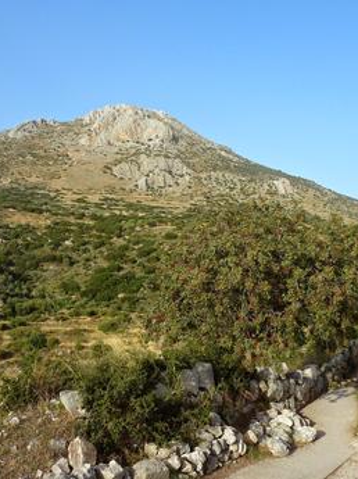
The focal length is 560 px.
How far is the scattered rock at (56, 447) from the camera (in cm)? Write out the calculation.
Edges: (48, 446), (67, 446)
Actual size ≈ 37.8 cm
Apparent size = 67 − 48 = 19 px
Distance from the camera = focal length × actual size / apparent size = 560 × 37.8 / 19 = 1114.1 cm
